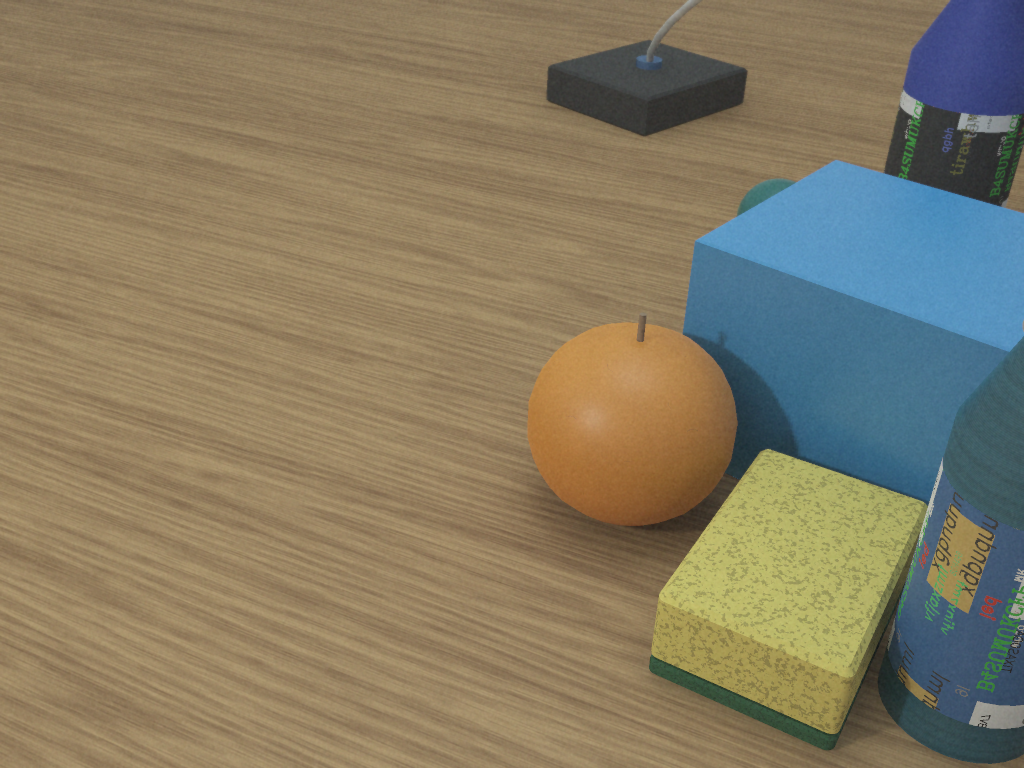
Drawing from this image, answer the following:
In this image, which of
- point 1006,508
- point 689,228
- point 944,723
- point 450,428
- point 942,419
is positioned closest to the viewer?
point 1006,508

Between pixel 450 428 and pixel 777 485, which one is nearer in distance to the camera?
pixel 777 485

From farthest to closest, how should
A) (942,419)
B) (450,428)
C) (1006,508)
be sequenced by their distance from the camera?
(450,428), (942,419), (1006,508)

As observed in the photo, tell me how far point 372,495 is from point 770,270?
16.6cm

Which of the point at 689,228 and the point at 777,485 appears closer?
the point at 777,485

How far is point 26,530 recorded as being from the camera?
15.50 inches

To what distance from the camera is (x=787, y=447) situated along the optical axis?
1.347 feet

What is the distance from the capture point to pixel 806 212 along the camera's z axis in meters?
0.424

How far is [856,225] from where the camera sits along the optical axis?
41.5 centimetres

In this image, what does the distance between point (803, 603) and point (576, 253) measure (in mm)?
305

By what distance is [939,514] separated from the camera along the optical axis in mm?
301

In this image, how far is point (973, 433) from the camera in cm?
28.5

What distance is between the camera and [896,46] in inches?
37.94

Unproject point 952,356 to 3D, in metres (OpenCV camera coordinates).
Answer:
(0.140, -0.009, 0.354)

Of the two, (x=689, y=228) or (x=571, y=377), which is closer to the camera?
(x=571, y=377)

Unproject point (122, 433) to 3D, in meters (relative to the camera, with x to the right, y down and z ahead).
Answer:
(-0.155, 0.020, 0.445)

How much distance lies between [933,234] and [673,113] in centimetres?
37.6

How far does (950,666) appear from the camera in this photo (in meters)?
0.310

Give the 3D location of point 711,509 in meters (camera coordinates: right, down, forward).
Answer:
(0.074, 0.047, 0.417)

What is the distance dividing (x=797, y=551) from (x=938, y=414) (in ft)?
0.223

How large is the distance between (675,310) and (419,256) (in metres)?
0.138

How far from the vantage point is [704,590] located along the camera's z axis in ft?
1.088

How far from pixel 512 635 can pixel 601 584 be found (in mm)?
39
